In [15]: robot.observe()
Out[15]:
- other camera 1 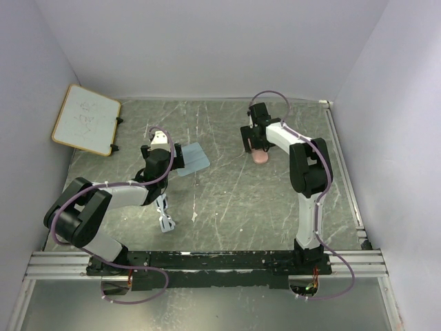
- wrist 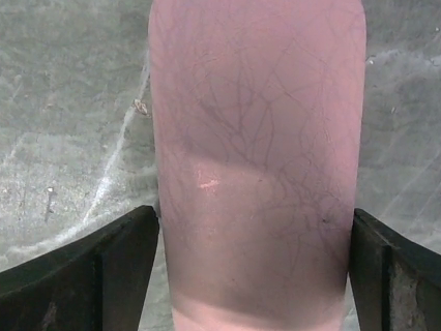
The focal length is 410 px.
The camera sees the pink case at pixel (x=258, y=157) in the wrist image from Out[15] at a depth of 11 cm.
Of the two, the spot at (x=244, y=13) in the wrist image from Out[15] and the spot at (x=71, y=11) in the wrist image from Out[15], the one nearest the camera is the spot at (x=244, y=13) in the wrist image from Out[15].
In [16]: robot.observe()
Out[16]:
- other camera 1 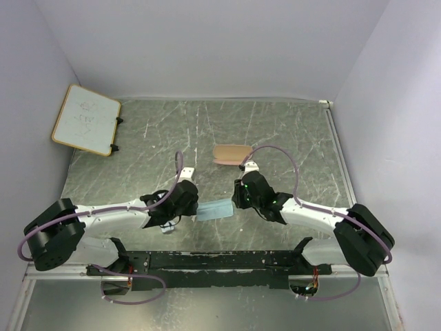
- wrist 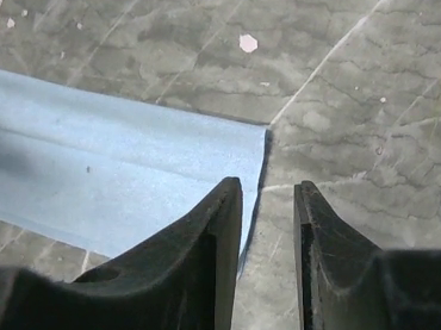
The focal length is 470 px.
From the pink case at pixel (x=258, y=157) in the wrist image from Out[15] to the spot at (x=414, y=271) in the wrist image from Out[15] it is 5 cm.
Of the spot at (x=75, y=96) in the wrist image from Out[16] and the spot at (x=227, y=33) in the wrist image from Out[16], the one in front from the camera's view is the spot at (x=227, y=33) in the wrist image from Out[16].
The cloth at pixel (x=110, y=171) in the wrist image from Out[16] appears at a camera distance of 21 cm.
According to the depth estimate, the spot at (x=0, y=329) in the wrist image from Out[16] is 3 cm from the camera.
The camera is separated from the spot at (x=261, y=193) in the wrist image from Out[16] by 18 cm.
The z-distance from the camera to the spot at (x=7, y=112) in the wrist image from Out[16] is 22 cm.
